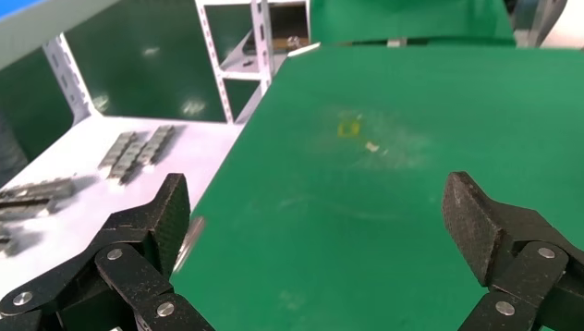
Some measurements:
is point [222, 144] further away than 62 in from cam
(yes/no)

No

Compute the depth of point [409, 76] in camera coordinates. (in inches)

27.1 in

Estimate depth: point [271, 109]. (in inches)

25.3 in

how far between point [138, 264] and point [362, 324]
(in inches)

11.7 in

how much deeper in the frame is point [362, 324] than point [138, 264]
(in inches)

10.0 in

What's farther from the viewpoint: point [576, 299] or point [301, 25]?

Point [301, 25]

Now find how far point [271, 109] is from point [576, 299]. (in inches)

22.3 in

Between point [222, 144] and point [301, 25], how far is it (inches)?

45.6 in

